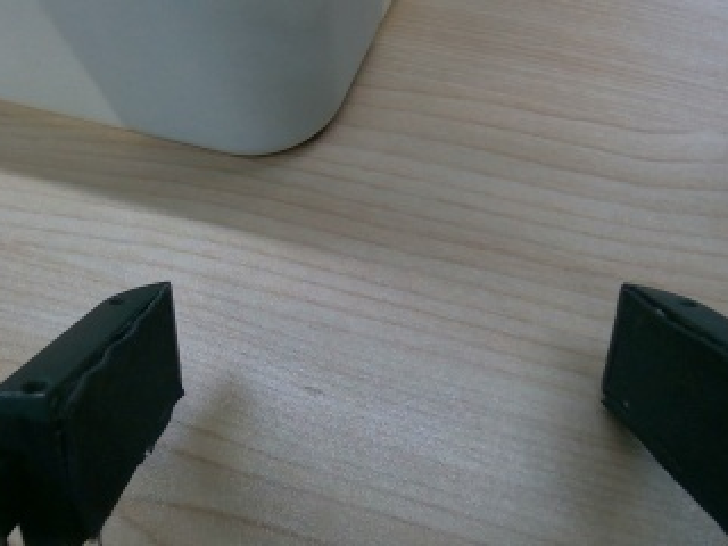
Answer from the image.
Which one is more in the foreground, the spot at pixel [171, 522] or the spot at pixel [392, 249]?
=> The spot at pixel [171, 522].
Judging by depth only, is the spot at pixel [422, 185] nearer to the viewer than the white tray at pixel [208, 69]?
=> No.
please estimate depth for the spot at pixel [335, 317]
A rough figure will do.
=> ~11 cm.
